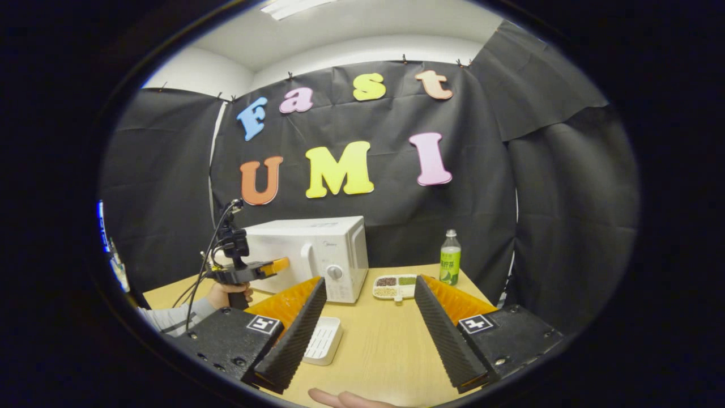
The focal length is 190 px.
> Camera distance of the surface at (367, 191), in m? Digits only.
0.823
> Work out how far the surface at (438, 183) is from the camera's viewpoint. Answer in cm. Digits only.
74.7
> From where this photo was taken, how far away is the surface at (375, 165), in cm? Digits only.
81.2
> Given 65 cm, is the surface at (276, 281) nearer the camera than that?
Yes.
